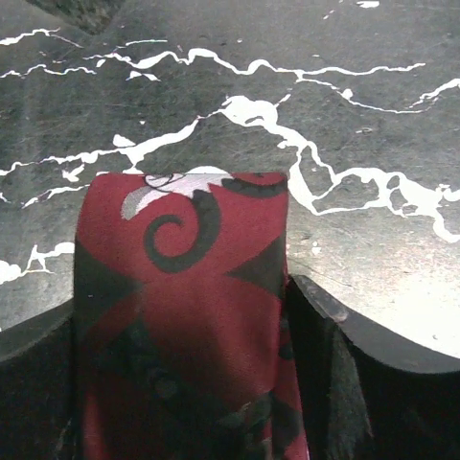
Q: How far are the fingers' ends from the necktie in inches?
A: approximately 2.2 inches
